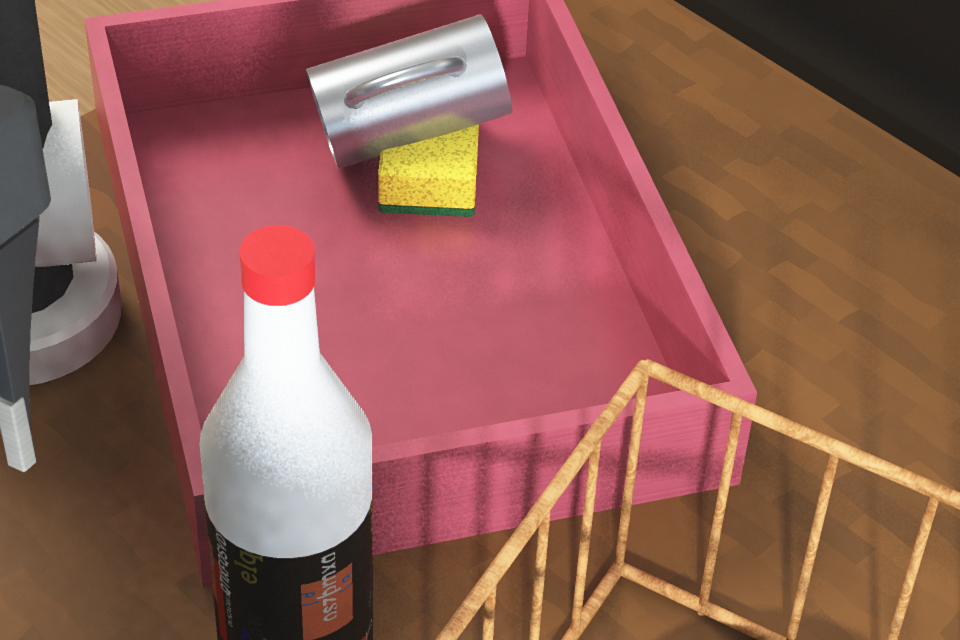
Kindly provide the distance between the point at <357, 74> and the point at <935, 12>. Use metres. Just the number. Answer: 0.38
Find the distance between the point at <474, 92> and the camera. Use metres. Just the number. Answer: 1.28
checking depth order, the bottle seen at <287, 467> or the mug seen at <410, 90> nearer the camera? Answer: bottle
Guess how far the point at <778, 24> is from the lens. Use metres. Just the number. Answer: 1.46
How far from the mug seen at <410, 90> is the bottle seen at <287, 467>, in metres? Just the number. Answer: 0.43
